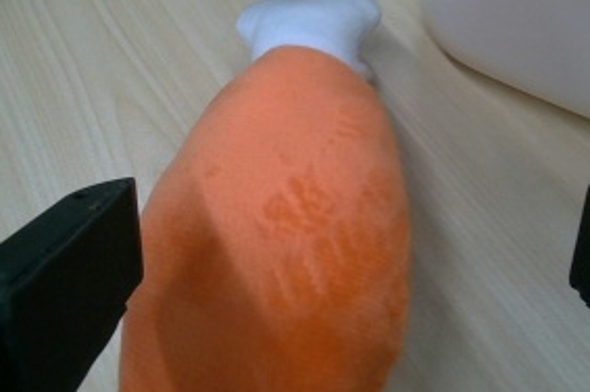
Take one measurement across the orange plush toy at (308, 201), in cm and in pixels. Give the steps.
Real size ≈ 6.9 cm
Edge pixels: (149, 201), (405, 201)
Size in the image = 405 − 149 = 256 px
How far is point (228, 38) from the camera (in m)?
0.194
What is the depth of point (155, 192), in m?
0.124
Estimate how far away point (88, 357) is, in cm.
6.8
